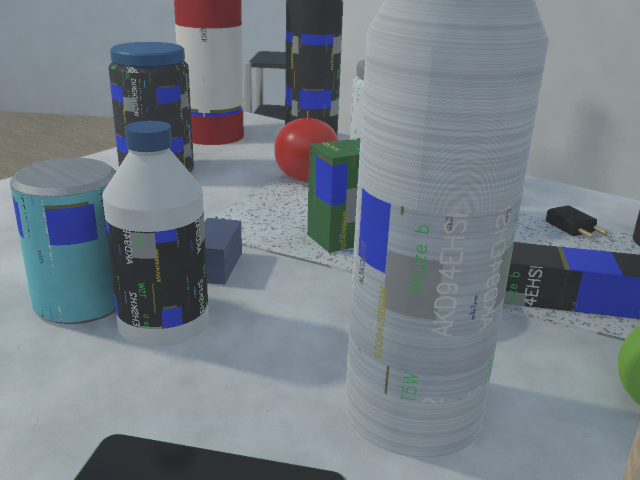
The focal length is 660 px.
The can at [65, 238] lies at roughly 0.468 m from the camera.
Of the charger at [573, 221] and the block at [222, 248], the more distant from the viewpoint is the charger.
The actual distance between the can at [65, 238] and the jar at [152, 93] is close to 0.303 m.
The camera is separated from the jar at [152, 93] by 0.726 m.
A string stretched from the block at [222, 248] to the charger at [573, 221] would measure 0.356 m.
Measured from the camera, the surface at [243, 302] is 0.539 m away.
